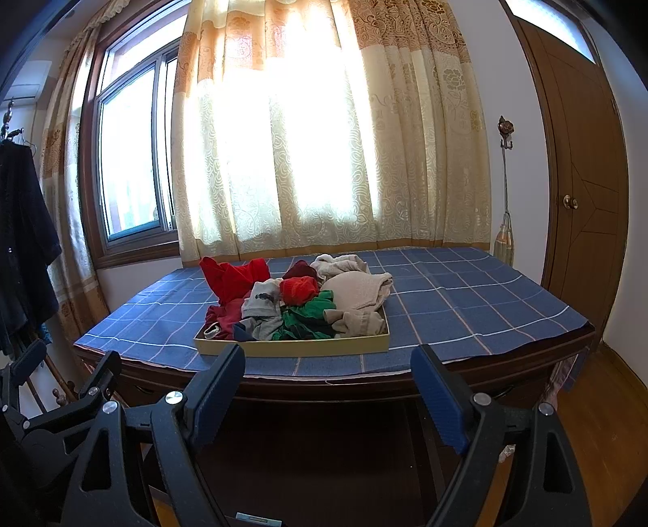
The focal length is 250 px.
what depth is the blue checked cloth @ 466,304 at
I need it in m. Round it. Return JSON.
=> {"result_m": 0.43}
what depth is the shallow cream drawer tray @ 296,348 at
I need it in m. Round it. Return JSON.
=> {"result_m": 0.35}
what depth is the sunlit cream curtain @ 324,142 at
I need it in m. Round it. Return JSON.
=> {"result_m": 0.69}
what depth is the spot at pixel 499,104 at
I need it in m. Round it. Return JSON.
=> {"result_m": 0.59}
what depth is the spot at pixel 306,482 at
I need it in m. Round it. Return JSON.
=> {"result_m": 0.28}
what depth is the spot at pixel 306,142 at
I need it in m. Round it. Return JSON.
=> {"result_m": 0.69}
